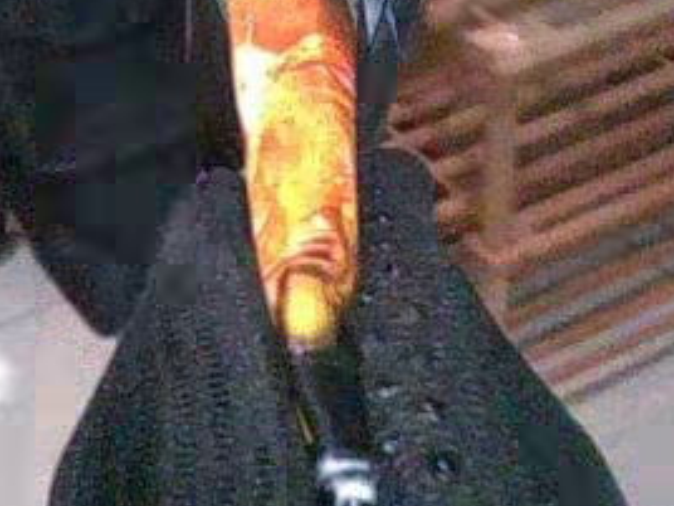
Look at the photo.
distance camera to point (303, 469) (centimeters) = 6
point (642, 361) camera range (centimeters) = 105
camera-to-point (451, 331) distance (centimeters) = 7
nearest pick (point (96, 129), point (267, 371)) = point (267, 371)
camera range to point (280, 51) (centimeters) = 8
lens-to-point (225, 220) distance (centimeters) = 8
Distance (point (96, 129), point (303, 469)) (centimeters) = 96
